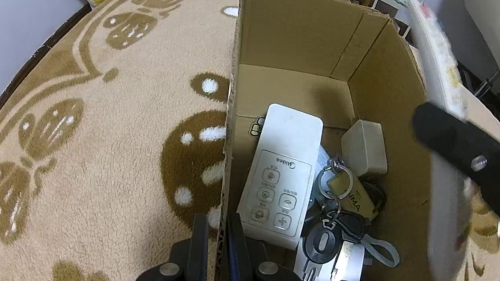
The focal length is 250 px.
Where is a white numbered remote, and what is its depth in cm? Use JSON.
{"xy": [275, 198], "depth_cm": 16.5}
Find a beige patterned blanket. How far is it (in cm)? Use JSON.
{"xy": [95, 166], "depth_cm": 22.3}
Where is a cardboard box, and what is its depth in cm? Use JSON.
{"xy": [333, 60], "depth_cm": 22.6}
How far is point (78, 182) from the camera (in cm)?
21.6
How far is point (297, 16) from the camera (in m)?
0.186
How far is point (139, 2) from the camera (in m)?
0.354
